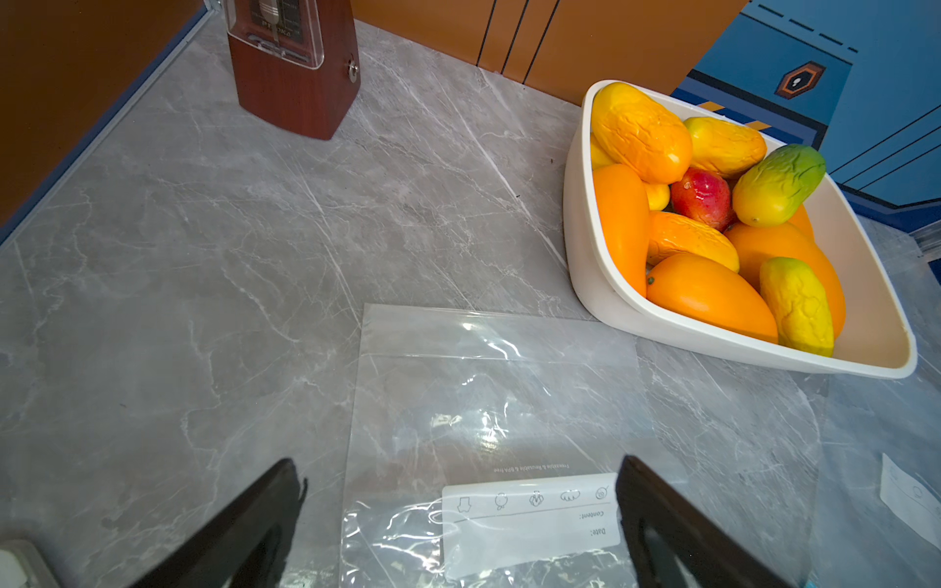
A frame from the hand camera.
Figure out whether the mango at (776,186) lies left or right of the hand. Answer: right
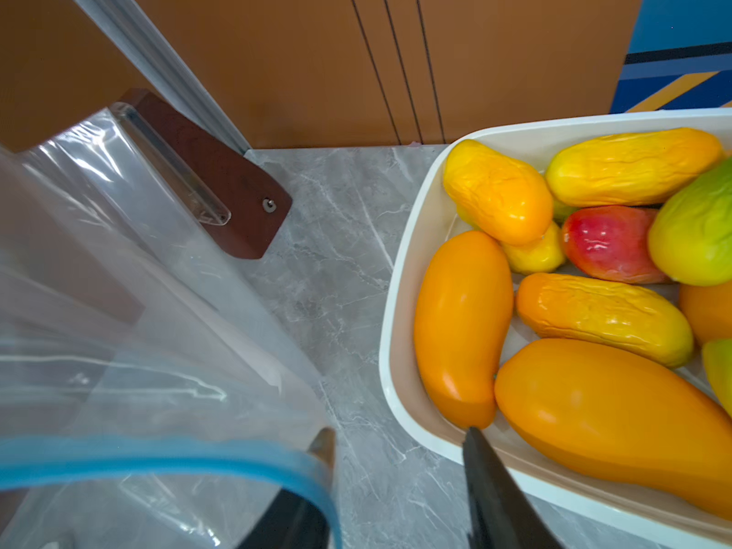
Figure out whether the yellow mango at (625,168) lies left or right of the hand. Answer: right
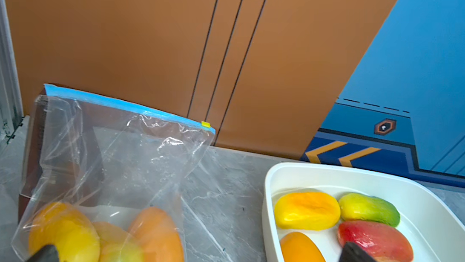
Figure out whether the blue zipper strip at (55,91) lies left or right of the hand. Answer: left
